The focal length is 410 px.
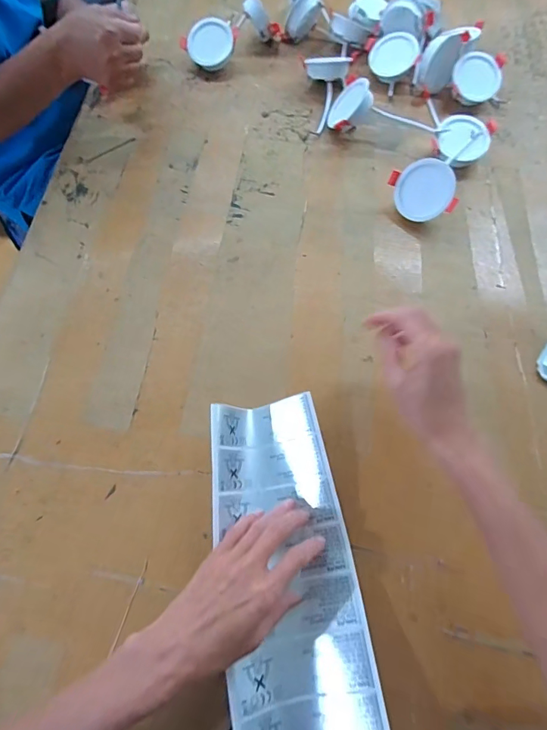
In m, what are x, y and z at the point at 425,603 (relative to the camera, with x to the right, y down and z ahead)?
(0.136, 0.214, 0.366)

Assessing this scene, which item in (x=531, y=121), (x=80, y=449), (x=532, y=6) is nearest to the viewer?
(x=80, y=449)

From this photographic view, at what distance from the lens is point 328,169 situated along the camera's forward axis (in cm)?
58.6

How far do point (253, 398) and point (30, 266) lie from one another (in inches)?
12.84

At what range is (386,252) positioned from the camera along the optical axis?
1.708 feet

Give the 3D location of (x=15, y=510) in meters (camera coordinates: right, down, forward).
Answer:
(-0.253, 0.143, 0.401)

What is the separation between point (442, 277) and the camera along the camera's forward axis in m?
0.51

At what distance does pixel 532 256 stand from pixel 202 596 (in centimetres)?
54.1

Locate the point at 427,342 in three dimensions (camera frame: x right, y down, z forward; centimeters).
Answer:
(13.0, -1.9, 34.6)

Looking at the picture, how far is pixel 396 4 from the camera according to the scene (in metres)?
0.65

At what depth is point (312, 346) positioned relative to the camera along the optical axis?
1.566ft

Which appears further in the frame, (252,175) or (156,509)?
(252,175)

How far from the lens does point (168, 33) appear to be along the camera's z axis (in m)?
0.70

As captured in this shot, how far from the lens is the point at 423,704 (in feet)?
1.10

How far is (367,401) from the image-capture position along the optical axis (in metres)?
0.44

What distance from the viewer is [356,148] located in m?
0.61

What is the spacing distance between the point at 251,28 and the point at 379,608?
865 millimetres

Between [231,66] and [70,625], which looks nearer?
[70,625]

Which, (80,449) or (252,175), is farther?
(252,175)

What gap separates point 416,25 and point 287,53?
0.697 feet

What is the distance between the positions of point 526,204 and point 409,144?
0.603 feet

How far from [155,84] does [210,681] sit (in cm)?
80.6

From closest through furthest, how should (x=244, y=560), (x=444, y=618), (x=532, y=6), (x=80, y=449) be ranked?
(x=244, y=560) → (x=444, y=618) → (x=80, y=449) → (x=532, y=6)
